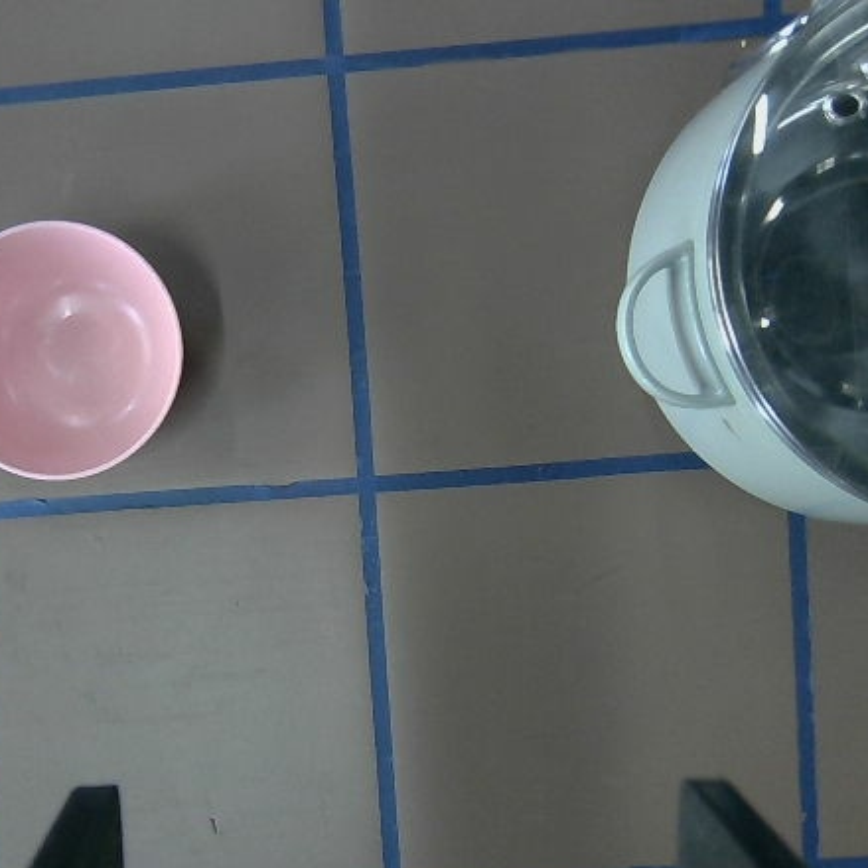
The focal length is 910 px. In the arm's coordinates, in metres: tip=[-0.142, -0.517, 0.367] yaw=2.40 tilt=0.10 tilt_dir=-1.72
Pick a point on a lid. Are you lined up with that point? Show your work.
Lid: pixel (833, 192)
Going straight down, the gripper lands at: (380, 559)
Error right in the picture ≈ 0.234 m
Error up in the picture ≈ 0.191 m
Picture right, in the arm's axes = (cos(yaw), sin(yaw)) = (cos(2.40), sin(2.40)) = (-0.737, 0.675)
Picture up, in the arm's axes = (-sin(yaw), cos(yaw)) = (-0.675, -0.737)
Move = error right × picture right + error up × picture up = 0.234 × (-0.737, 0.675) + 0.191 × (-0.675, -0.737) = (-0.301, 0.017) m
New position = tip + move = (-0.142, -0.517) + (-0.301, 0.017) = (-0.443, -0.500) m
Length of the move = √((-0.301)² + 0.017²) = 0.301 m
Lined up (within 0.02 m)? 0.301 ≥ 0.02, so no
